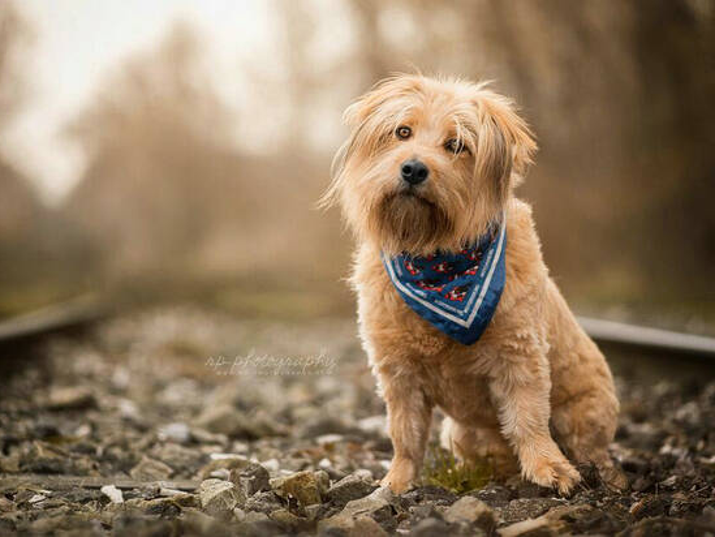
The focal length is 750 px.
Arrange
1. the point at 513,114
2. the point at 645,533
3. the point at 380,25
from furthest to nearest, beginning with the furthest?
the point at 380,25 → the point at 513,114 → the point at 645,533

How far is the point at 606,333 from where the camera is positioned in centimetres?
709

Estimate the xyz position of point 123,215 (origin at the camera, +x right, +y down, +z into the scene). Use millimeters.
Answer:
(-6204, -1396, 19681)

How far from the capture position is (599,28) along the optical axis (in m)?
14.8

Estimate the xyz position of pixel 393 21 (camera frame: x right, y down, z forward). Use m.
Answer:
(0.87, -5.93, 17.97)

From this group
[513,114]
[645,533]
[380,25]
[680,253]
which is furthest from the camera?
[380,25]

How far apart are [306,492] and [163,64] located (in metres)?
21.4

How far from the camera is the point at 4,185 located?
11.4 m

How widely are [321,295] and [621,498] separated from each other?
13.0 meters

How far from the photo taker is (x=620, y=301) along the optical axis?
12025 millimetres

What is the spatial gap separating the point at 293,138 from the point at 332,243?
13.8ft

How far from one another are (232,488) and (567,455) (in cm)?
178

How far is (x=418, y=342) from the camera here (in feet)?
11.3

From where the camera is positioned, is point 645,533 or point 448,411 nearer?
point 645,533

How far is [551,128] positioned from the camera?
52.6 ft

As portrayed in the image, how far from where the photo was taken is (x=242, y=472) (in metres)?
3.38

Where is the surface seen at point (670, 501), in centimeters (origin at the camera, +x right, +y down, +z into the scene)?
(123, 91, 296)

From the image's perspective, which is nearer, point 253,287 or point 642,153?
point 642,153

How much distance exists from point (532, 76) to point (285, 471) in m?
13.8

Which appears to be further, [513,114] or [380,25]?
[380,25]

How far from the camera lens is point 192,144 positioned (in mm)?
22327

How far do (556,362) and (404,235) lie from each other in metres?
1.04

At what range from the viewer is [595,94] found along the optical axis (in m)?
15.3
